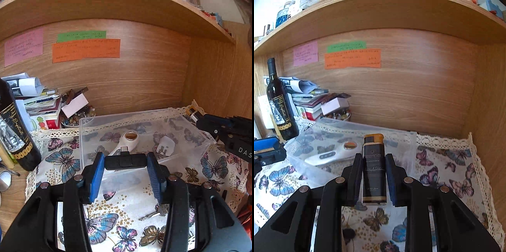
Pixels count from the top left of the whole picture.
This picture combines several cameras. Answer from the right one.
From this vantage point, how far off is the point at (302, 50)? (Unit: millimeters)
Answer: Looks like 335 mm.
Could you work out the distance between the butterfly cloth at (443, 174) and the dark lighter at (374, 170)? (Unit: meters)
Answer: Just about 0.217 m.
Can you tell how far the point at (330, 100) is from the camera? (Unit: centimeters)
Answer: About 35.5 cm.
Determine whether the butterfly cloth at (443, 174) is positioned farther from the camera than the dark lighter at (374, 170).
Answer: yes
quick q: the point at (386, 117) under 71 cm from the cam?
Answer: yes
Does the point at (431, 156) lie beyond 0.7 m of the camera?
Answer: no
